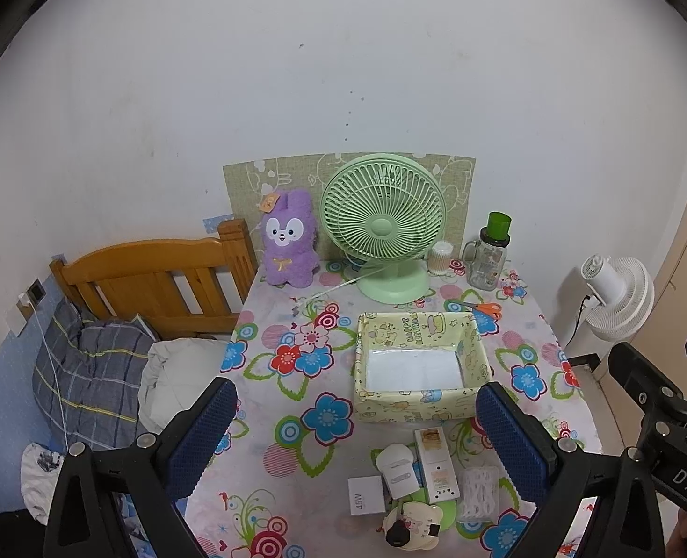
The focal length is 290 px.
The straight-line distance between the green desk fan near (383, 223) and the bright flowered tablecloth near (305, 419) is 34.4 cm.
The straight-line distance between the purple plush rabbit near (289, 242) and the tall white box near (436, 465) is 52.3 cm.
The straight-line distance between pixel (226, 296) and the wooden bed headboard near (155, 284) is 25.1 cm.
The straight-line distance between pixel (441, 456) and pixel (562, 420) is 25.3 cm.
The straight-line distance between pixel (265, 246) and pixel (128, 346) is 62.0 cm.
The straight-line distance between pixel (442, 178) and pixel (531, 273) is 45.4 cm.
